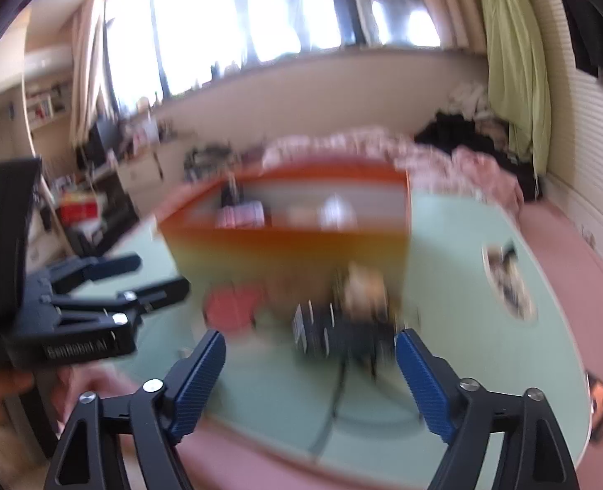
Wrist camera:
The real-world distance between the point at <242, 282> and the point at <233, 156> is approximately 1435 mm.
In this image, the point at <143, 89> is behind the point at <467, 262> by roughly 1243 mm.
From the lens, the point at <242, 282> is about 234 mm away.
Of the point at <169, 298> and the point at <173, 327>, the one with the larger depth is the point at <173, 327>.
Along the camera's viewing axis, the point at <284, 248> is 187 mm out.
The point at <233, 156> lies at roughly 1489 mm from the camera.
